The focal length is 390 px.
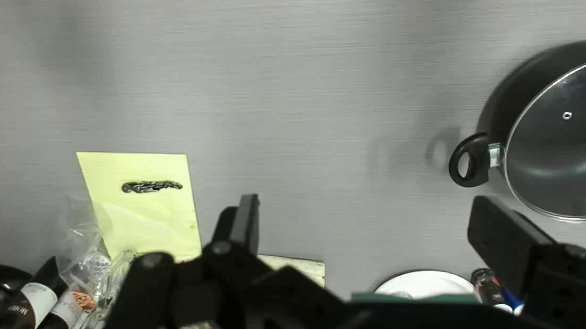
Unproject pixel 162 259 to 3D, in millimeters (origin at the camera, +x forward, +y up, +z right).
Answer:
(107, -26, -36)

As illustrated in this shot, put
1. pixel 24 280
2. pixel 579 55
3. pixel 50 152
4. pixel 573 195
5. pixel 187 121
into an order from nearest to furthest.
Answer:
pixel 579 55
pixel 573 195
pixel 187 121
pixel 50 152
pixel 24 280

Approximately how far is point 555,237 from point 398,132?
370 millimetres

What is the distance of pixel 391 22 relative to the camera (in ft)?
1.88

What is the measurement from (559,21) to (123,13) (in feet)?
2.12

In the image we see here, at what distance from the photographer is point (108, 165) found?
2.481 ft

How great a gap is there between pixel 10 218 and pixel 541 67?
1.06 meters

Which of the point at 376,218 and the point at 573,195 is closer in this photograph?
the point at 573,195

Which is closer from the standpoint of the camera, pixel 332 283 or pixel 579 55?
pixel 579 55

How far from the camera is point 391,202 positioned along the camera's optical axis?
73.1cm

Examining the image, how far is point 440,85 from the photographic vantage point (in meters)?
0.61

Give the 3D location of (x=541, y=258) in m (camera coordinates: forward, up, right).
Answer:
(0.120, -0.029, 0.076)

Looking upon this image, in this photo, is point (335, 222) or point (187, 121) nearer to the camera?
point (187, 121)

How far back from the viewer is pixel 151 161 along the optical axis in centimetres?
74.1

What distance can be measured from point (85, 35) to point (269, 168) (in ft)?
1.24

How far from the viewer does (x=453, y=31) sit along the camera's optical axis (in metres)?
0.57

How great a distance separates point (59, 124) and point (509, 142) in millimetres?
758

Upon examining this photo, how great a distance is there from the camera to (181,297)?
0.352 feet

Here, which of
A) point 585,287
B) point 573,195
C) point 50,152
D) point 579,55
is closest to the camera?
point 585,287

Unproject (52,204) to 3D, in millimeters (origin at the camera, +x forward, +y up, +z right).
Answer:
(827, -87, -515)

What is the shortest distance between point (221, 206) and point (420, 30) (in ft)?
1.58

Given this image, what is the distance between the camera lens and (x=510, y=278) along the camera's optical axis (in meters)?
0.13

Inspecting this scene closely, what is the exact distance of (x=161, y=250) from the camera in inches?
33.32
